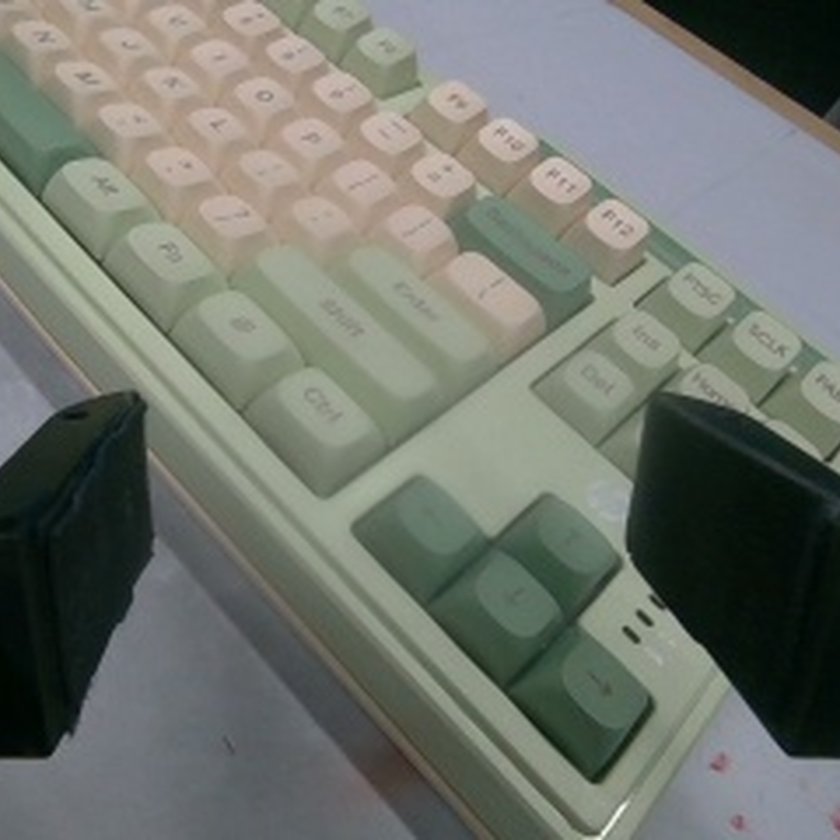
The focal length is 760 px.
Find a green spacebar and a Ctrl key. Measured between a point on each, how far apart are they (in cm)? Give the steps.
Green spacebar: pixel (29, 134), depth ≈ 16.8 cm
Ctrl key: pixel (309, 421), depth ≈ 14.1 cm
Gap across the image ≈ 8.9 cm
Depth gap = 16.8 − 14.1 = 2.7 cm
Straight-line distance = √(gap across the image² + depth gap²) = √(8.9² + 2.7²) = 9.3 cm
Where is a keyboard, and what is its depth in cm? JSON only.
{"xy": [302, 250], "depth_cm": 17.2}
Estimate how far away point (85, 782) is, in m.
0.12
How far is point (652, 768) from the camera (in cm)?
12.5
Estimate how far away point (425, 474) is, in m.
0.15
